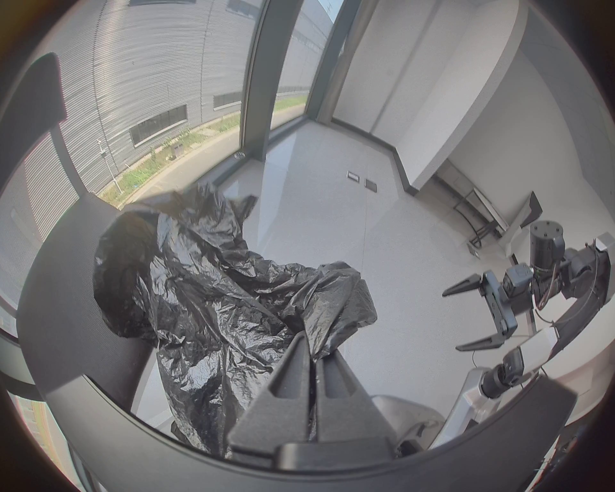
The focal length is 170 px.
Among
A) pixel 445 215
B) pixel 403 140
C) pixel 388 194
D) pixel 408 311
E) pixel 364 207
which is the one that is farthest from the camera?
pixel 403 140

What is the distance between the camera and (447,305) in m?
0.859

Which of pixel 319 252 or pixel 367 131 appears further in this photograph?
pixel 367 131

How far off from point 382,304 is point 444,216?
1628 mm

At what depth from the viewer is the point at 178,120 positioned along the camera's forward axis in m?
0.455

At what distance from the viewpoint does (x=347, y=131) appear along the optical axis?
2.088 m

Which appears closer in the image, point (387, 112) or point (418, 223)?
point (418, 223)

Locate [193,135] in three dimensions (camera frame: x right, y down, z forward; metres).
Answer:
(-0.520, -0.513, 0.578)

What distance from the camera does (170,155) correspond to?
0.516 m

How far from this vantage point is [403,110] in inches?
66.13

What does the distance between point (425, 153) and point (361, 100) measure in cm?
125.5

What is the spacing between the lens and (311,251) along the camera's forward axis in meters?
0.787

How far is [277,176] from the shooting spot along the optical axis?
103.3cm

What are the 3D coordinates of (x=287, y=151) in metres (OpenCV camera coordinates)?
(-0.159, -0.790, 1.259)

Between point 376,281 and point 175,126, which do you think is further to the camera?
point 376,281

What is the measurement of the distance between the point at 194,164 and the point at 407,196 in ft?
5.746

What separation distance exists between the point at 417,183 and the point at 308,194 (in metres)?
1.186

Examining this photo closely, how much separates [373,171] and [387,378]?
1666 millimetres

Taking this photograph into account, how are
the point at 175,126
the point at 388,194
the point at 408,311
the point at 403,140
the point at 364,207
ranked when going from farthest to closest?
the point at 403,140, the point at 388,194, the point at 364,207, the point at 408,311, the point at 175,126

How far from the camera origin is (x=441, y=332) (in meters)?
0.736

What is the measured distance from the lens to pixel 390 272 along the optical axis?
0.858 m

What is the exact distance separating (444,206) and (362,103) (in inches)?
70.81

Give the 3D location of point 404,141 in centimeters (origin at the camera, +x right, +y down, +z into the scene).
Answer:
(136.8, -148.7, 188.8)
